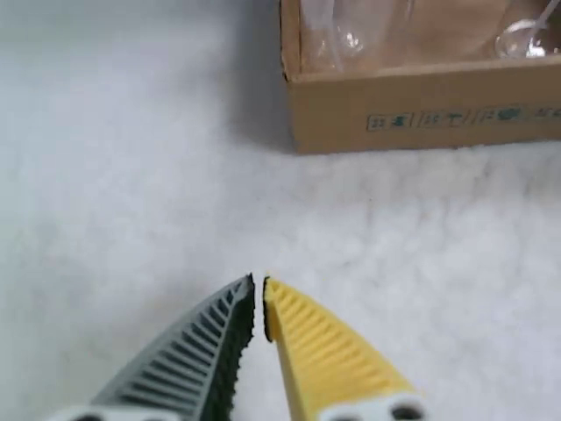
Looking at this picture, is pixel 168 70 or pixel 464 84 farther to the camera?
pixel 168 70

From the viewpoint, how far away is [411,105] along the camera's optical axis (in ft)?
0.520

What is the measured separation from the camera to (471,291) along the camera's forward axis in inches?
6.52

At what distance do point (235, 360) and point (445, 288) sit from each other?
0.103m

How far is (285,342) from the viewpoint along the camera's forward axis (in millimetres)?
103

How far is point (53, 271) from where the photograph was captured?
18.9cm

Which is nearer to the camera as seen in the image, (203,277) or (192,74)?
(203,277)

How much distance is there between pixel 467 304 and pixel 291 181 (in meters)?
0.095

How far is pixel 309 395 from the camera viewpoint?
0.085m

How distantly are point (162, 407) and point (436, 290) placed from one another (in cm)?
12.5

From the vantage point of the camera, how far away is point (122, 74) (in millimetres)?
240

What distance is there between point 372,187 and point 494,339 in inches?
3.22

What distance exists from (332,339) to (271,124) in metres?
0.138

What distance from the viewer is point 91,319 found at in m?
0.177

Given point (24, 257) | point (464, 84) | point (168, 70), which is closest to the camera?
point (464, 84)

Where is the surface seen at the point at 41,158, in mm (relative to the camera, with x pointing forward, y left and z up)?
(219, 132, 29)

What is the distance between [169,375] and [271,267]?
9.5cm

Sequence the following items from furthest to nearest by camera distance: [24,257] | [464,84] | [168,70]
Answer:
1. [168,70]
2. [24,257]
3. [464,84]

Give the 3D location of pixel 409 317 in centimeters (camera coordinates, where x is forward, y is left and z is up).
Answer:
(16.4, -5.3, -4.4)

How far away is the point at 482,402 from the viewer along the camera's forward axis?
0.149 metres

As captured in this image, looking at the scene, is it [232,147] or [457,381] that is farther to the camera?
[232,147]

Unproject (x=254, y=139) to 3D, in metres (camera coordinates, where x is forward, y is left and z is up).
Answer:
(0.210, 0.015, 0.038)

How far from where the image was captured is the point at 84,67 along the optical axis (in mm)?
246
